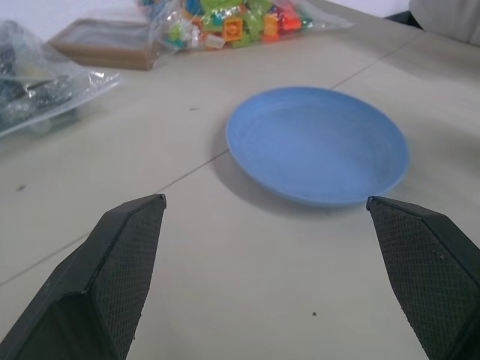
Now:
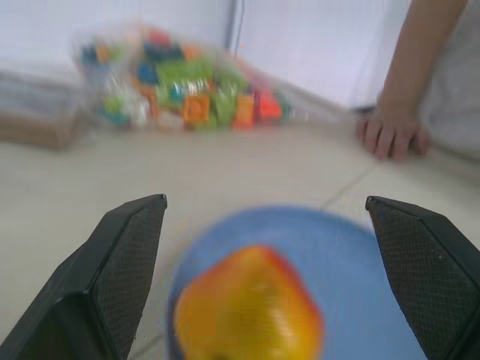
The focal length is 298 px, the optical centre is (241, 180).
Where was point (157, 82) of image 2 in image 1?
[202, 12]
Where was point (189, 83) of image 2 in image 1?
[225, 9]
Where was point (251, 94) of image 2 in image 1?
[275, 12]
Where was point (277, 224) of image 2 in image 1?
[289, 97]
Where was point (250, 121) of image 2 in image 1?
[276, 35]
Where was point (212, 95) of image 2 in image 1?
[244, 17]
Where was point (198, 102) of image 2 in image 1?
[233, 24]
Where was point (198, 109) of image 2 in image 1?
[234, 30]
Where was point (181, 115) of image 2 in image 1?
[222, 36]
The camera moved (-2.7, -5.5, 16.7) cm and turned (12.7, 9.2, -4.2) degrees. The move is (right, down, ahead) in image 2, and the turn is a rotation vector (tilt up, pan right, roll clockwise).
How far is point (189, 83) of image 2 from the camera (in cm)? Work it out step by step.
Match in image 1: (225, 9)
Lens distortion: small
With the camera's turn undone = (225, 9) rotated by (-12.7, -9.2, 4.2) degrees = (189, 84)
Parallax in y = 84 - 83 = 1 px, too small to triangulate
Depth by eye: about 38.7 cm
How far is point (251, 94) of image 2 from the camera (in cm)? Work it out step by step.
Match in image 1: (275, 12)
Lens distortion: small
With the camera's turn undone = (275, 12) rotated by (-12.7, -9.2, 4.2) degrees = (235, 92)
Parallax in x = 235 - 251 = -16 px
Pixels from centre = 235 - 241 = -6 px
Depth = (focal length * move right - pixels from centre * move ahead) / parallax = (298 * (-2.7) - (-6) * 16.7) / (-16) = (-804.6 - (-100.2)) / (-16) = -704.4 / (-16) = 44.0 cm
